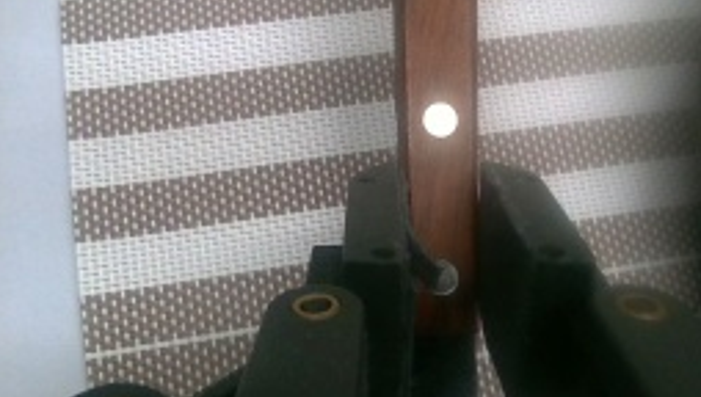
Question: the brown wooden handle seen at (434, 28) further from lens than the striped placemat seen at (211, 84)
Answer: no

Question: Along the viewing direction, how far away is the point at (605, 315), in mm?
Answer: around 69 millimetres

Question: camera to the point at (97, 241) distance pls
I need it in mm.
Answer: around 129 millimetres

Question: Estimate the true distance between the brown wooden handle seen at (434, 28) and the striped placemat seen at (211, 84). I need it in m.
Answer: around 0.062 metres

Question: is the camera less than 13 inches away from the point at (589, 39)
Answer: yes

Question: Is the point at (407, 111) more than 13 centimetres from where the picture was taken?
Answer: no

